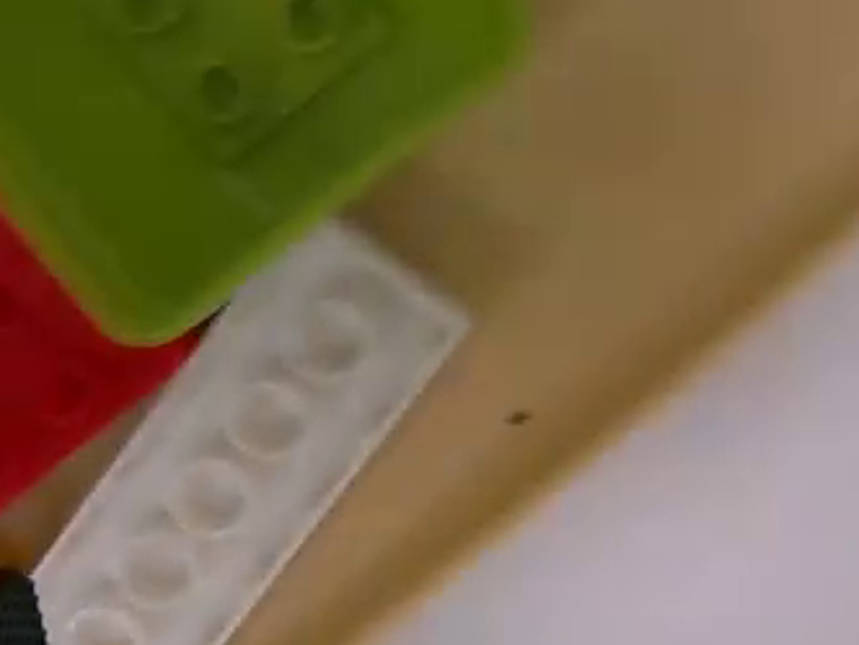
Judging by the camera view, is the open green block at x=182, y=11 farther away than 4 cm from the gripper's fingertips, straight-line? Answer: Yes.
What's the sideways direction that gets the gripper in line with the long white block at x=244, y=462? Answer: left
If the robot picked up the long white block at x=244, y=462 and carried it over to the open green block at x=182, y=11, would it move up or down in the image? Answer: up
